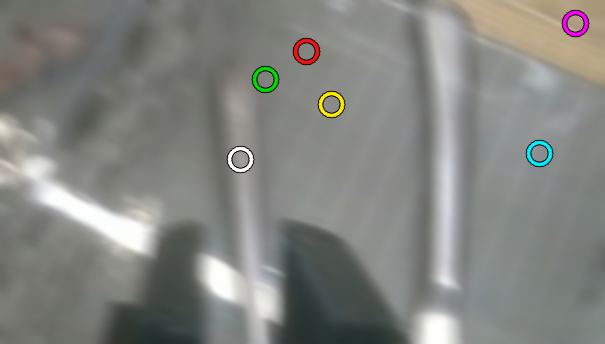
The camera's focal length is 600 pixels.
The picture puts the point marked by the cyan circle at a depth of 22.8 centimetres.
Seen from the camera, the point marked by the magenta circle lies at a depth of 23.8 centimetres.
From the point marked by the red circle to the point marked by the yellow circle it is 2.2 centimetres.
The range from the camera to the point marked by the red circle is 22.8 centimetres.
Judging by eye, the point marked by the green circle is 22.1 centimetres from the camera.
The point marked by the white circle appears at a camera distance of 20.5 centimetres.
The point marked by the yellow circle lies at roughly 22.2 centimetres from the camera.
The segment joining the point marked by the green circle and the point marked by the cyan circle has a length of 9.8 centimetres.
